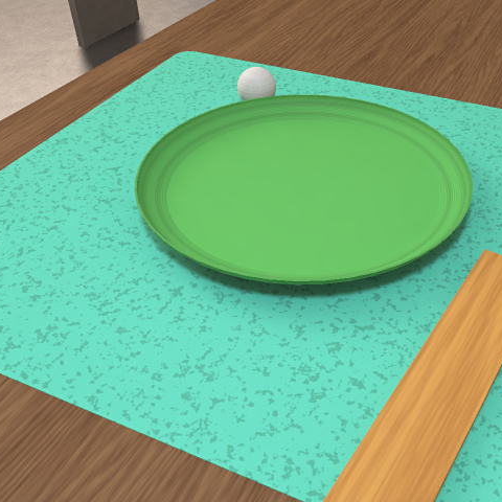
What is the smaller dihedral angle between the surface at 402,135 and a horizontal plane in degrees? Approx. 23°.
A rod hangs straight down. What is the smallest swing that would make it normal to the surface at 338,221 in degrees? Approx. 0°.
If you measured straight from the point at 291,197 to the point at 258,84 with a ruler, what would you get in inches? Approx. 4.7in.
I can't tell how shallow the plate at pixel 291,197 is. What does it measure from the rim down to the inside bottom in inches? Approx. 0.4in.
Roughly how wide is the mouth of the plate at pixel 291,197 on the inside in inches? Approx. 7.8in.
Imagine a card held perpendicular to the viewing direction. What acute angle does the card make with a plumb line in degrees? Approx. 40°.
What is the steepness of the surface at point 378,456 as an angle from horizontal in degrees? Approx. 0°.
